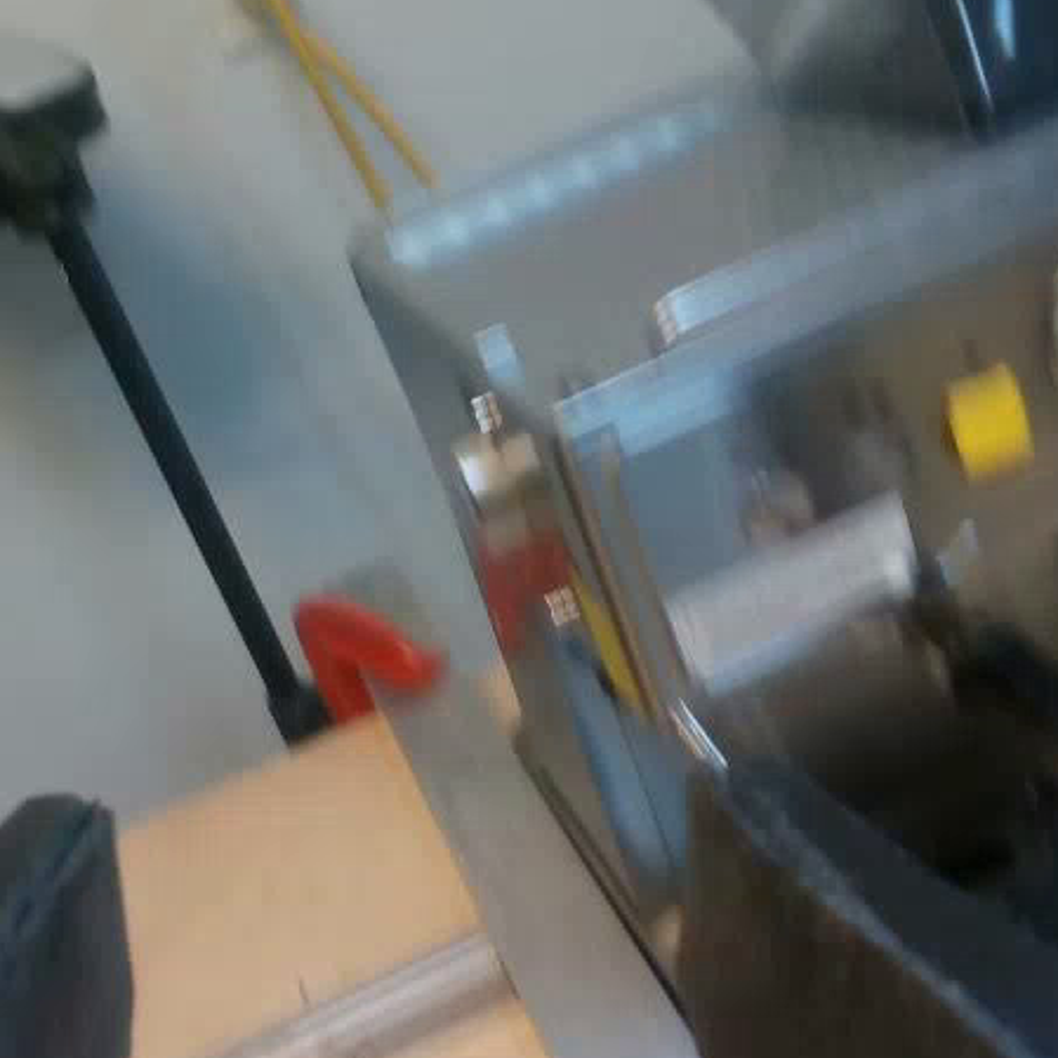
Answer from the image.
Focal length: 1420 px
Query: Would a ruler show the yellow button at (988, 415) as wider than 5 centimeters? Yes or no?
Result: No.
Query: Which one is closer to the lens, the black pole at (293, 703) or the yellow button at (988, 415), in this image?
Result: The yellow button.
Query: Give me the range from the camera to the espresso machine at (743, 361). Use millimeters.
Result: Roughly 357 millimeters.
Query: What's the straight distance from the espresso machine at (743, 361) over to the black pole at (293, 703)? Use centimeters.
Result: Roughly 66.5 centimeters.
